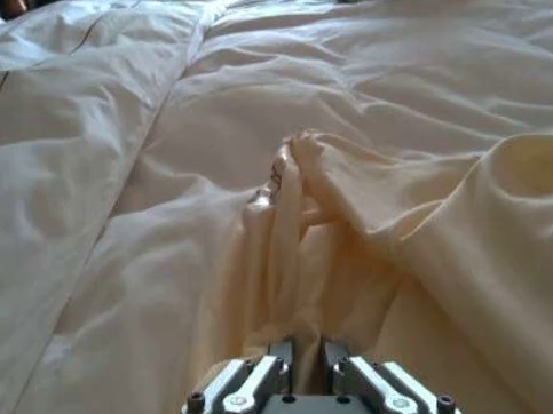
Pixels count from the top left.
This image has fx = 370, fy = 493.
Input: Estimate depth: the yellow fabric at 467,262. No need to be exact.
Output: about 7 inches
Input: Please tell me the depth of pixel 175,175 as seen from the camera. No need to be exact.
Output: about 15 inches
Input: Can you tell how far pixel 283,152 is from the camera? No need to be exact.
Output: about 12 inches
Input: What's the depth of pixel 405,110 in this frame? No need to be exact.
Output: about 17 inches
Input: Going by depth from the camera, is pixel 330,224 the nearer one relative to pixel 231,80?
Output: yep
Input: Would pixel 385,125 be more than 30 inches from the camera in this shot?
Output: nope
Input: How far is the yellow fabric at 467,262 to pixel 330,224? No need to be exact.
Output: about 4 inches
